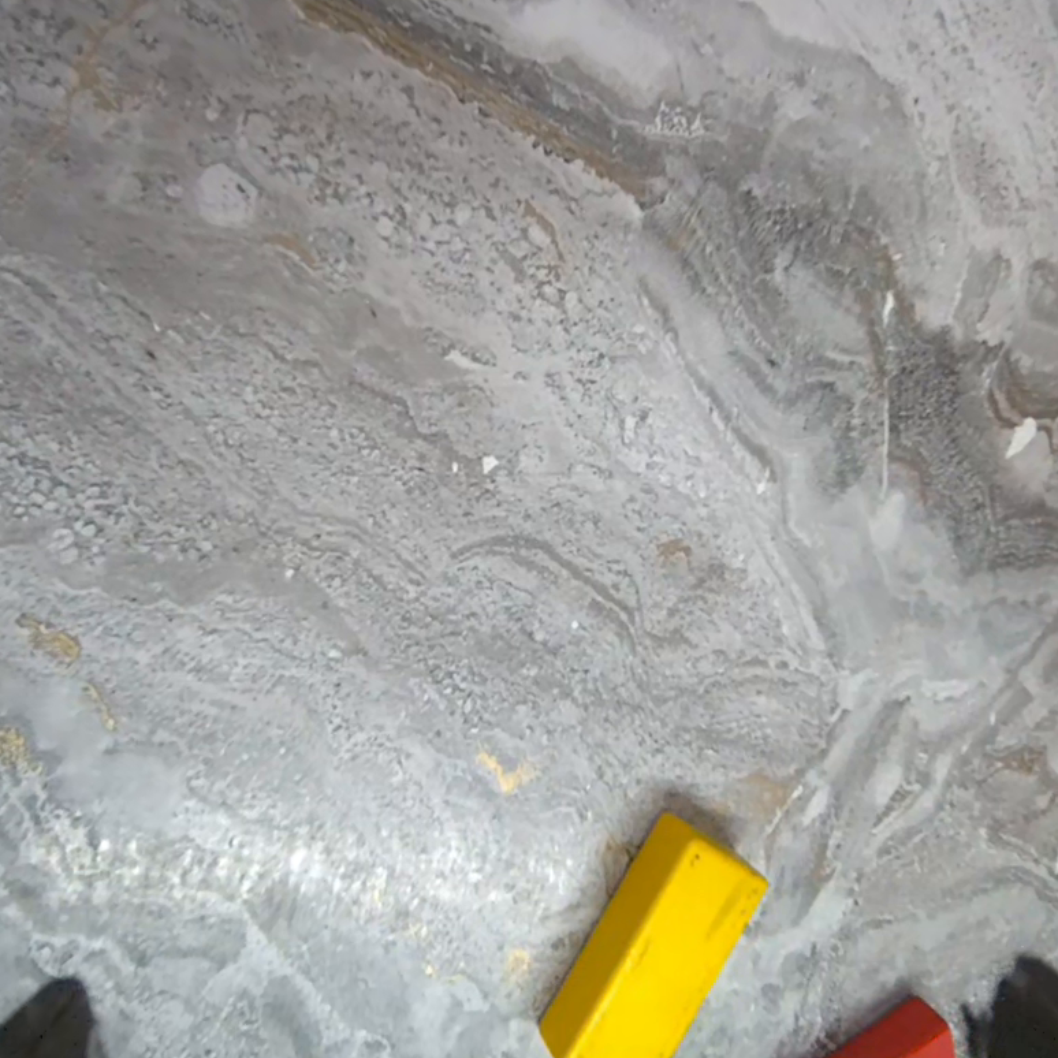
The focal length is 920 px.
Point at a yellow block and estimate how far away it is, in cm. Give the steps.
Location: (682, 906)
Edge pixels: (594, 929), (707, 994)
Apparent span = √((707 - 594)² + (994 - 929)²) = 130 px
Actual span ≈ 3.2 cm
Depth = focal length · actual span / apparent span = 920 · 3.2 / 130 = 22.6 cm
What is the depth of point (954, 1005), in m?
0.289
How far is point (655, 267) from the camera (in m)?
0.202
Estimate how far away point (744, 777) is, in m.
0.238
